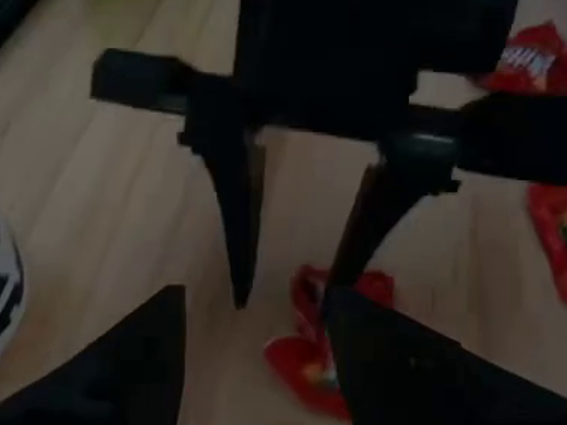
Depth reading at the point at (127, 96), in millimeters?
183
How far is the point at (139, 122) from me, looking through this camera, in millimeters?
340
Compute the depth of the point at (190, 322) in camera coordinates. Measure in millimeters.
245
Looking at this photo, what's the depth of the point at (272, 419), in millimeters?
216
